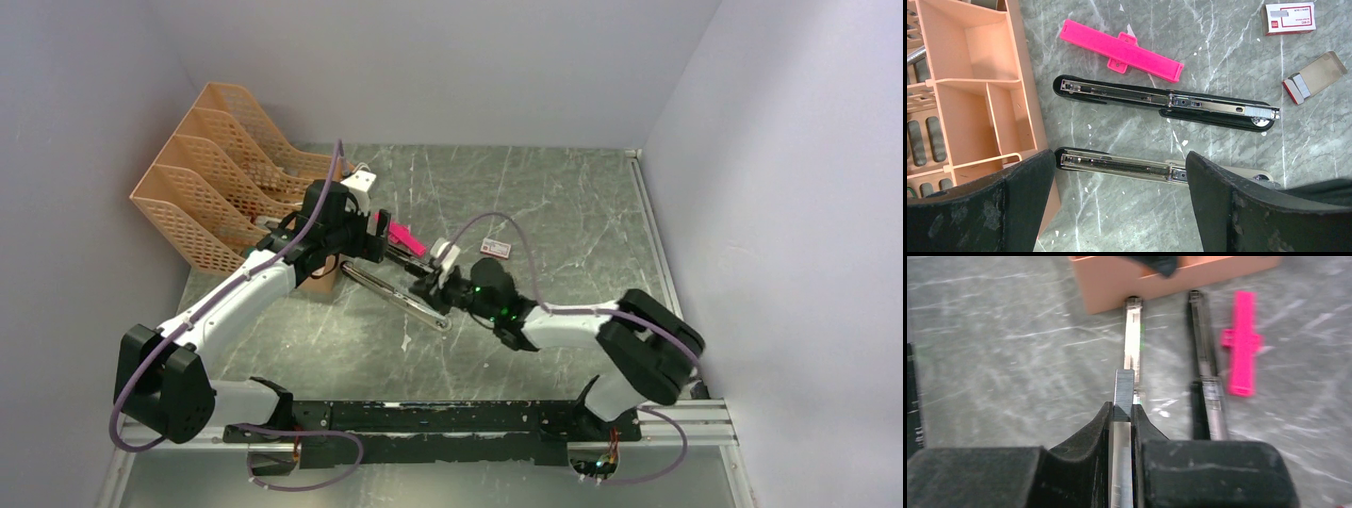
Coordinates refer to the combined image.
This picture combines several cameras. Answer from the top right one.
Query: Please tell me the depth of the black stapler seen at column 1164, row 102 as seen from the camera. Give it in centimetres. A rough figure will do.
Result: 28
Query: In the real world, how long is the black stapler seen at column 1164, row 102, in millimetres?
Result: 281
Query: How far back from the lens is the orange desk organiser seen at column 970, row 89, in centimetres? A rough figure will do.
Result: 24
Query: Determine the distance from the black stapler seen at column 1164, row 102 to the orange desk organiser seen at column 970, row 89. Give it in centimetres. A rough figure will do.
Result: 22
